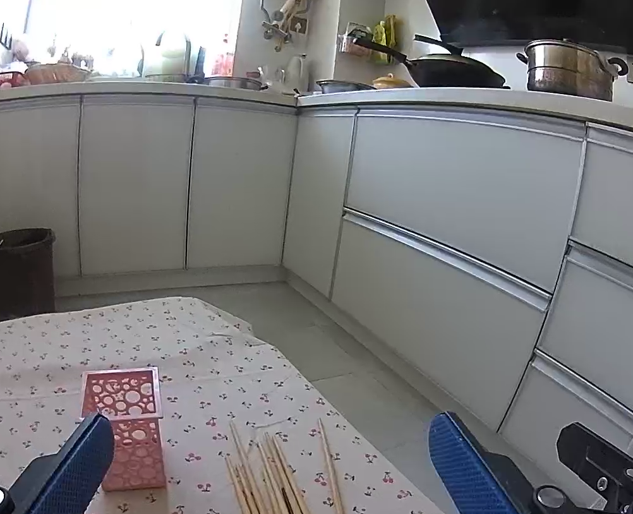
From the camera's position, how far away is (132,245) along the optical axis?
4.259 ft

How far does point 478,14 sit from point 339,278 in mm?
1165

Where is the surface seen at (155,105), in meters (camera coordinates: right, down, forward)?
(-0.533, -0.539, 1.187)

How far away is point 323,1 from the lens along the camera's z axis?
68.22 inches

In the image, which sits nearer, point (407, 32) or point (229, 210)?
point (229, 210)

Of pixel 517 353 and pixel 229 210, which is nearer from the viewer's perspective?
pixel 517 353

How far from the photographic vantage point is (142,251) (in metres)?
1.32

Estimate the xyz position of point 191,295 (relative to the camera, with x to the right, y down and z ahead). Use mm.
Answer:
(-468, 139, 1410)

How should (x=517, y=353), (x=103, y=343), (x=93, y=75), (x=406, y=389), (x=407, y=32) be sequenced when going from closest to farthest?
(x=103, y=343), (x=517, y=353), (x=406, y=389), (x=93, y=75), (x=407, y=32)

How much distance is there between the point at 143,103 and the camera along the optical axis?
3.832ft

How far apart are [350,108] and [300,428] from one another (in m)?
1.00

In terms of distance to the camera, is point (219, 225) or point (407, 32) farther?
point (407, 32)

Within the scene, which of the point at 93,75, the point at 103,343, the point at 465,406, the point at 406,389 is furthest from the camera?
the point at 93,75

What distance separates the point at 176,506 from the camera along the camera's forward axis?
293 millimetres

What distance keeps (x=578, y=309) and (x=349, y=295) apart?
747 millimetres

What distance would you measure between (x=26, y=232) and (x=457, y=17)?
5.804ft

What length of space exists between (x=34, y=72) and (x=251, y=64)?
107.5 centimetres

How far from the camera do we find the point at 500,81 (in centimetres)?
107.1

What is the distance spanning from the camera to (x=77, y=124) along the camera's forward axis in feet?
3.51

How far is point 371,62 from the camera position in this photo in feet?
5.79

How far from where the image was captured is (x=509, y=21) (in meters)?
1.11

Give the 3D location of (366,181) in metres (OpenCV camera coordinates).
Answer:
(0.149, -0.223, 1.127)

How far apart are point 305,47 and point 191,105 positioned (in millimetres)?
954
